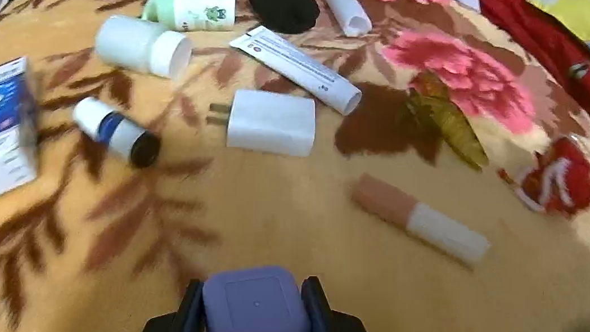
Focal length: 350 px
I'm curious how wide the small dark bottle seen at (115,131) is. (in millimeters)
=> around 21 mm
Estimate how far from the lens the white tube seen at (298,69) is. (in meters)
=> around 0.242 m
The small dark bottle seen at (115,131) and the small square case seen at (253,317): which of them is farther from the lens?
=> the small dark bottle
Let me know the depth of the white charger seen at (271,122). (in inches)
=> around 7.9 in
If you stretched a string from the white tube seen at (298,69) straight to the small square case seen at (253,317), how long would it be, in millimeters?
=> around 199 mm
